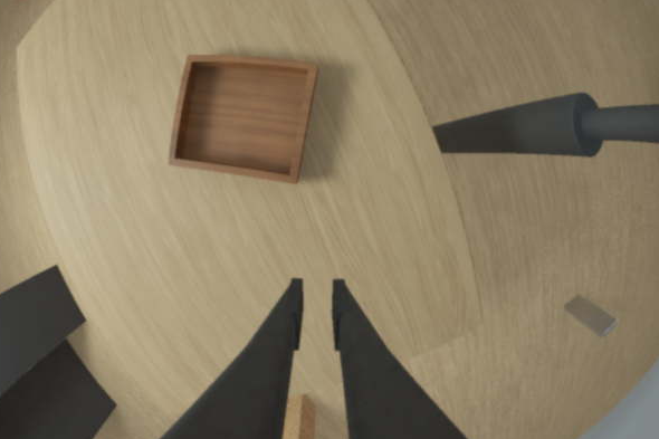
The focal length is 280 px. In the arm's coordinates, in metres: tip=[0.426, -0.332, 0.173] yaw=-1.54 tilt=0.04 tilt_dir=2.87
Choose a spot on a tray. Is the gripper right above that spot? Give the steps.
Tray: at (244, 115)
Spot straight below the gripper: (320, 228)
Gap right in the image ≈ -0.080 m
Gap up in the image ≈ 0.115 m
Image right, in the arm's axes = (cos(yaw), sin(yaw)) = (cos(-1.54), sin(-1.54)) = (0.031, -1.000)
Image up, in the arm's axes = (-sin(yaw), cos(yaw)) = (1.000, 0.031)
Move = gap right * image right + gap up * image up = -0.080 * (0.031, -1.000) + 0.115 * (1.000, 0.031) = (0.113, 0.084) m
Goal = tip + move = (0.426, -0.332) + (0.113, 0.084) = (0.539, -0.248) m
Distance to move = sqrt(0.113^2 + 0.084^2) = 0.141 m
Lined up (within 0.02 m)? 0.141 >= 0.02, so no
